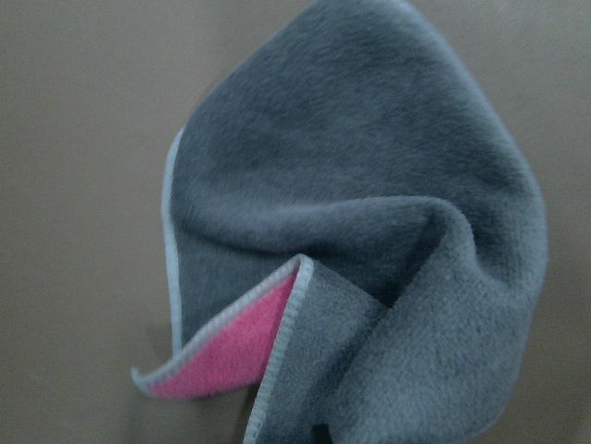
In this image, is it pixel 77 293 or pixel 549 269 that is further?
pixel 77 293

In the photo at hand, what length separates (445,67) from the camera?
0.176m

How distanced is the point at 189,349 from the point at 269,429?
0.153ft

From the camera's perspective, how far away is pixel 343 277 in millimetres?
180

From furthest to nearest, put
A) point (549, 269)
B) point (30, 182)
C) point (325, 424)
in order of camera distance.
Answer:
point (30, 182) > point (549, 269) > point (325, 424)

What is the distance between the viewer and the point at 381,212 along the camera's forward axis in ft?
0.563

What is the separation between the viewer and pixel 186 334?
7.71 inches

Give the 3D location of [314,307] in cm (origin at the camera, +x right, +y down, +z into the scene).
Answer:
(0.7, 3.5, 17.4)

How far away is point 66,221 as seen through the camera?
0.733ft

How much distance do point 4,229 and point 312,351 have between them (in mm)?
182

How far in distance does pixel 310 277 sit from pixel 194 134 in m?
0.084

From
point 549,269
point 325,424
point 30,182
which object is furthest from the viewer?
point 30,182

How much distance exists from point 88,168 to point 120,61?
2.18 inches

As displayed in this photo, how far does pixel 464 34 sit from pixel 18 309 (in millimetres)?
261

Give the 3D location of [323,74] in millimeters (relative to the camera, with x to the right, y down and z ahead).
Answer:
(11, -62, 182)

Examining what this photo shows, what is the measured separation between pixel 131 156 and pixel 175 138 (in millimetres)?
27

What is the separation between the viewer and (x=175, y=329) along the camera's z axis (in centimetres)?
20.0

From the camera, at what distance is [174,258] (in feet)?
0.663

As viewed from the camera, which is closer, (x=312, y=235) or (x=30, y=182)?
(x=312, y=235)

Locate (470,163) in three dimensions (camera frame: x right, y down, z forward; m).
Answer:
(0.071, -0.023, 0.174)

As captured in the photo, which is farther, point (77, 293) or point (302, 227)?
point (77, 293)

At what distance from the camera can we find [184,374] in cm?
18.8

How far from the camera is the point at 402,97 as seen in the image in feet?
0.589
